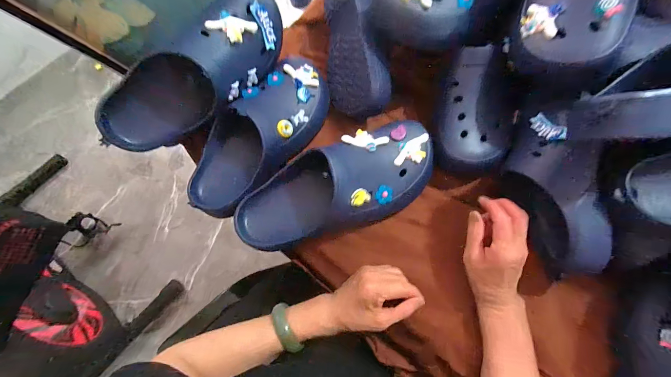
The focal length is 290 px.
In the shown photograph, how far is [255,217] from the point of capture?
1.364 ft

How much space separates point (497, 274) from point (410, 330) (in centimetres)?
13.6

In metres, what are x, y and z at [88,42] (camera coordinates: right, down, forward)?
(-0.330, -0.196, 0.382)

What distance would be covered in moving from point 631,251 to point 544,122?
7.46 inches

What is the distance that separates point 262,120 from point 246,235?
6.44 inches

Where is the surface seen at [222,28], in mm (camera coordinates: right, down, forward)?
(-151, -214, 382)

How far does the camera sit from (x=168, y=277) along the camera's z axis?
987 millimetres

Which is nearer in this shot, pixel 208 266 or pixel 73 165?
pixel 208 266

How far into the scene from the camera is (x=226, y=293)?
0.586m

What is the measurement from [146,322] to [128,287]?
147mm

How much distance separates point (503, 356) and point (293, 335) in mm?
251

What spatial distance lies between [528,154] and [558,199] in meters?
0.068

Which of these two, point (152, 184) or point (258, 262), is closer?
point (258, 262)

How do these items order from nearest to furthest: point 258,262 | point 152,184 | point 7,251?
point 7,251 → point 258,262 → point 152,184

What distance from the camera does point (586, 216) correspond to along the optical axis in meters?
0.331

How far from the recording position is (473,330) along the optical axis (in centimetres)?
37.2

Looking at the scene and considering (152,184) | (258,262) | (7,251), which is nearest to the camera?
(7,251)

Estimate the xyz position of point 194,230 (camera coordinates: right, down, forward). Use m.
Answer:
(-0.507, 0.152, 1.028)

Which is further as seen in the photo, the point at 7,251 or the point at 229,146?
the point at 7,251

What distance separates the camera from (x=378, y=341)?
39.3 centimetres

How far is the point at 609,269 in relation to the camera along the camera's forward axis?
1.214 feet

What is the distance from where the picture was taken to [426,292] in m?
0.392

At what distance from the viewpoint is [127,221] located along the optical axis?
3.356ft
